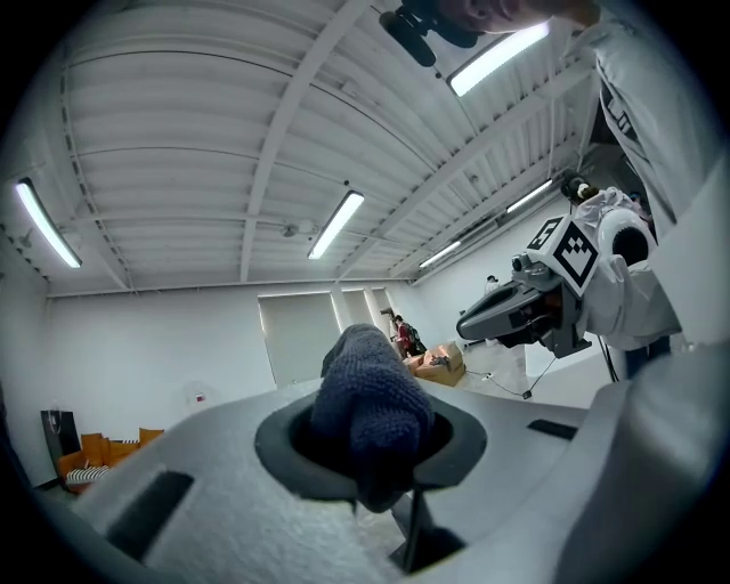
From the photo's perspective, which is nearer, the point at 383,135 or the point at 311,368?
the point at 383,135

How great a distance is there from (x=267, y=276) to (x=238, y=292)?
1.837 feet

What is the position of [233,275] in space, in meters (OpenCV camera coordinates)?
(-2.088, -0.247, 2.384)

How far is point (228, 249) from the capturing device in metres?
1.935

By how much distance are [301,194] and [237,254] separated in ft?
4.315

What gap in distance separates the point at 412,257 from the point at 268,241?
3188mm

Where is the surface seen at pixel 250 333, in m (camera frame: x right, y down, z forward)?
(-1.774, 0.678, 2.391)

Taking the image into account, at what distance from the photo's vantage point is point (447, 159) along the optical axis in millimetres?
1713

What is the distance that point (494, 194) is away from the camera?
8.461 feet

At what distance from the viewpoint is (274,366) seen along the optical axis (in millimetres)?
2426

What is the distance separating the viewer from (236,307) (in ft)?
7.900

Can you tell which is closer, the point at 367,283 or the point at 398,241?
the point at 398,241

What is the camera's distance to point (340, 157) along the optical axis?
4.633 ft

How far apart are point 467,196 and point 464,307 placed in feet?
10.002

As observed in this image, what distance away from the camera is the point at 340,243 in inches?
110.44

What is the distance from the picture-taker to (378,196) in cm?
207.2

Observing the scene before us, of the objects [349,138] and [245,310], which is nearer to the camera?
[349,138]

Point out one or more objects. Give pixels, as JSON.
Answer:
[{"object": "ribbed white ceiling", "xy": [172, 137]}]
